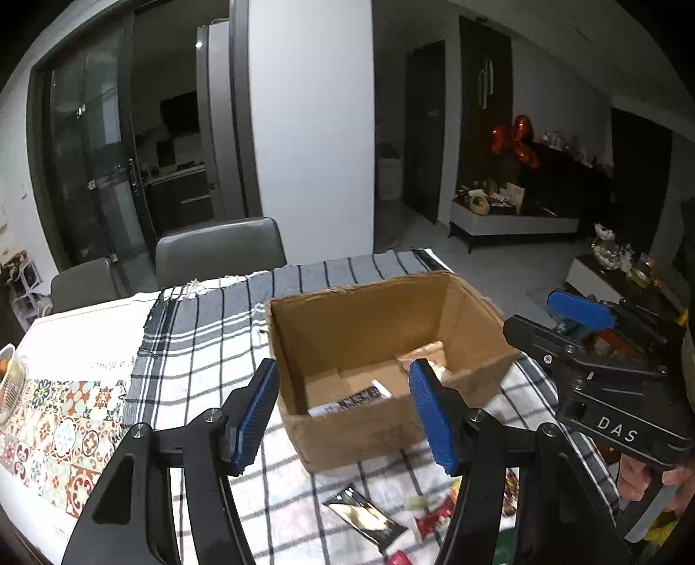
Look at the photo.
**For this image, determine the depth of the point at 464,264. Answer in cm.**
208.0 centimetres

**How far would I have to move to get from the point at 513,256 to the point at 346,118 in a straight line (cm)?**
202.8 centimetres

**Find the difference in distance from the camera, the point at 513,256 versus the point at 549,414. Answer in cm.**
191.9 centimetres

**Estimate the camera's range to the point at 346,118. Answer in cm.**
109.6 centimetres

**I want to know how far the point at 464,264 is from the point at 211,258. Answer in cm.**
199.2 centimetres

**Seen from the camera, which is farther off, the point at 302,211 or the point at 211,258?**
the point at 302,211

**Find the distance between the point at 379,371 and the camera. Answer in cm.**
37.9 centimetres

